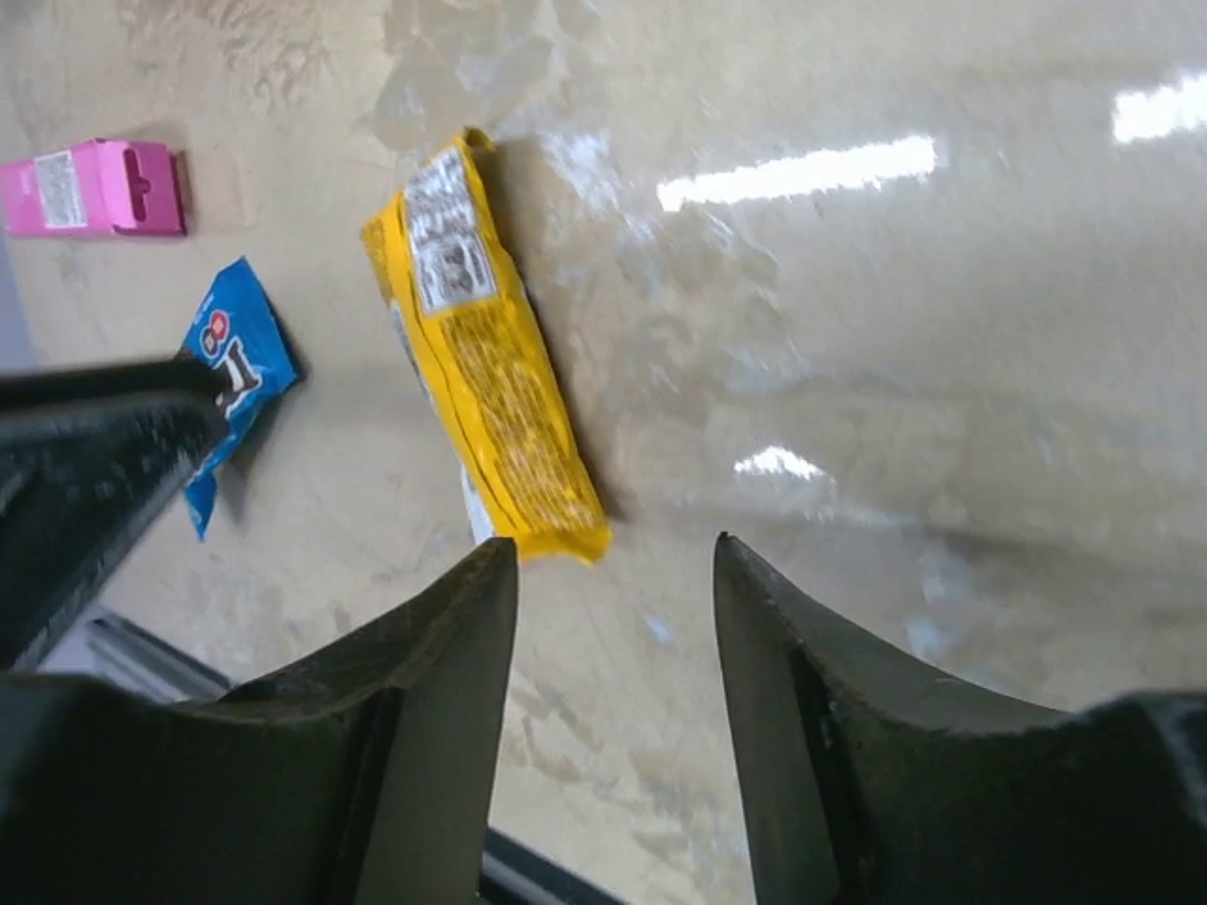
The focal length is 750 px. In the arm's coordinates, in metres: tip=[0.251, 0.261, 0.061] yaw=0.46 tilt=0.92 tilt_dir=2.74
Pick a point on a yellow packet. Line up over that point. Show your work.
Yellow packet: pixel (449, 283)
Where the gripper would land: (740, 501)
Error right in the picture ≈ -0.078 m
Error up in the picture ≈ 0.053 m
Picture right, in the arm's axes = (cos(yaw), sin(yaw)) = (cos(0.46), sin(0.46)) = (0.896, 0.444)
Picture up, in the arm's axes = (-sin(yaw), cos(yaw)) = (-0.444, 0.896)
Move = error right × picture right + error up × picture up = -0.078 × (0.896, 0.444) + 0.053 × (-0.444, 0.896) = (-0.093, 0.013) m
Target = tip + move = (0.251, 0.261) + (-0.093, 0.013) = (0.158, 0.274) m
Length of the move = √((-0.093)² + 0.013²) = 0.094 m
Lined up to begin with (within 0.02 m)? 0.094 ≥ 0.02, so no
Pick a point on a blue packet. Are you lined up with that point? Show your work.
Blue packet: pixel (236, 338)
Where the gripper would land: (740, 501)
Error right in the picture ≈ -0.237 m
Error up in the picture ≈ 0.033 m
Picture right, in the arm's axes = (cos(yaw), sin(yaw)) = (cos(0.46), sin(0.46)) = (0.896, 0.444)
Picture up, in the arm's axes = (-sin(yaw), cos(yaw)) = (-0.444, 0.896)
Move = error right × picture right + error up × picture up = -0.237 × (0.896, 0.444) + 0.033 × (-0.444, 0.896) = (-0.227, -0.076) m
Target = tip + move = (0.251, 0.261) + (-0.227, -0.076) = (0.024, 0.185) m
Length of the move = √((-0.227)² + (-0.076)²) = 0.239 m
Lined up (within 0.02 m)? 0.239 ≥ 0.02, so no
